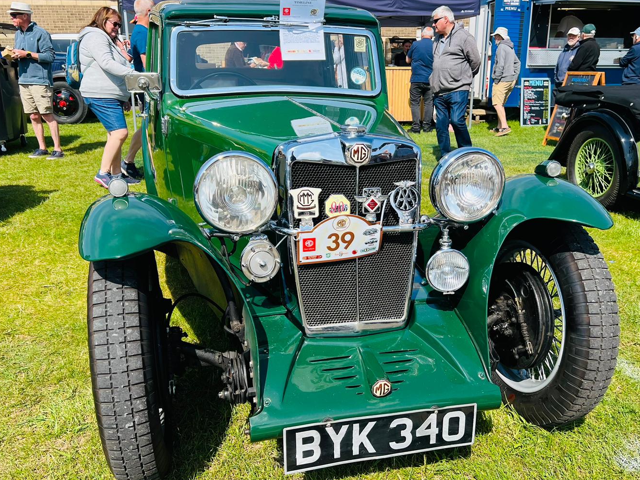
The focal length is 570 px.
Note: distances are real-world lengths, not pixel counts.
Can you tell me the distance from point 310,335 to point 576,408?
1154mm

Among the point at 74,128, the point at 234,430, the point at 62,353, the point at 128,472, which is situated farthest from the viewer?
the point at 74,128

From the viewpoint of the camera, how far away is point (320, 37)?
3.33 m

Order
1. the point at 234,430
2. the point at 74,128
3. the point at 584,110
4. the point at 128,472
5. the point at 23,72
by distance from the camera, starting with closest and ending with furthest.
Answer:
the point at 128,472 → the point at 234,430 → the point at 584,110 → the point at 23,72 → the point at 74,128

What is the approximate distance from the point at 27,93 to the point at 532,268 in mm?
7635

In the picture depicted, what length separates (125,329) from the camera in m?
2.06

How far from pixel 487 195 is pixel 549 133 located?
25.0ft

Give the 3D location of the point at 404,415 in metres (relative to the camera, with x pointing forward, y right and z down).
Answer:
(2.06, 0.31, 0.64)

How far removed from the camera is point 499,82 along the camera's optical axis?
10988 mm

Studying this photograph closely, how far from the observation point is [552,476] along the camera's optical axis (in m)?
2.30

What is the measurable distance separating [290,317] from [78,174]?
6019 millimetres

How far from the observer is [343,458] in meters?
2.06

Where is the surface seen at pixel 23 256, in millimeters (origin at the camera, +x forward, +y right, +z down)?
(4751, -2430, 139)

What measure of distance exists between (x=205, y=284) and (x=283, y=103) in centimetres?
102

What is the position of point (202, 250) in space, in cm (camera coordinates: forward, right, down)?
(218, -44, 4)

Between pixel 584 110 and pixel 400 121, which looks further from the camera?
pixel 400 121

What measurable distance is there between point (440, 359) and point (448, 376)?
11 cm

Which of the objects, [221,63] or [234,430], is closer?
[234,430]

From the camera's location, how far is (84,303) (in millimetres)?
3882

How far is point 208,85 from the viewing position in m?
3.21

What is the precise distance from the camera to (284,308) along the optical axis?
2.52m

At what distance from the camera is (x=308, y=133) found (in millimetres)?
2476

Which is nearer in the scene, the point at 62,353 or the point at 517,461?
the point at 517,461
